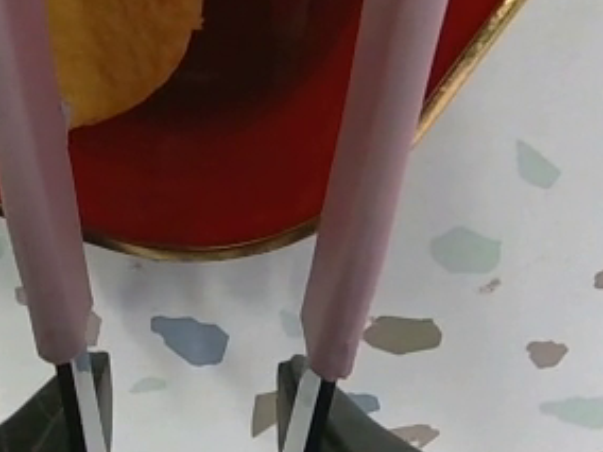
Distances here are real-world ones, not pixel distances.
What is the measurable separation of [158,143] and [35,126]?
4.1 cm

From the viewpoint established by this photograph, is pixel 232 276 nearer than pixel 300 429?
No

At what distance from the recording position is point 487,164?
0.141 metres

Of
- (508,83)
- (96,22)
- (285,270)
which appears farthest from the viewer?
(285,270)

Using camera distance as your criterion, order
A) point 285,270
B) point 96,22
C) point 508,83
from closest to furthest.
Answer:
point 96,22
point 508,83
point 285,270

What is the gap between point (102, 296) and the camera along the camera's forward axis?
0.157m

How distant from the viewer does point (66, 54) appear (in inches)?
4.22

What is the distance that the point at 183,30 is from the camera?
0.349 feet

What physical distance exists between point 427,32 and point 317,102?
0.035m

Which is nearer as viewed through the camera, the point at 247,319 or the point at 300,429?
the point at 300,429

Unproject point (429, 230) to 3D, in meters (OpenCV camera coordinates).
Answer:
(0.022, 0.001, 0.151)

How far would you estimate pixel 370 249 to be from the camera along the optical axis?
0.306 feet

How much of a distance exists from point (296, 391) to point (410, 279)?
46mm

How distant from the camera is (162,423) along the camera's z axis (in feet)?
0.614

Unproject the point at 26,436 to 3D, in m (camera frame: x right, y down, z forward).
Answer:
(-0.033, 0.025, 0.097)

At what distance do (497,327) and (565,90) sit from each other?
0.184 ft

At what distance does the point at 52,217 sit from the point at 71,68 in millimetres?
30

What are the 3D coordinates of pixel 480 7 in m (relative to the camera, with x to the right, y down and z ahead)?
(0.020, -0.024, 0.098)

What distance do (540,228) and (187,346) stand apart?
0.071 metres

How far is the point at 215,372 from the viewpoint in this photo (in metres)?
0.175

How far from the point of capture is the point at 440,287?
0.528 ft

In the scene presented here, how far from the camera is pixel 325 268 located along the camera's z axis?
0.097m
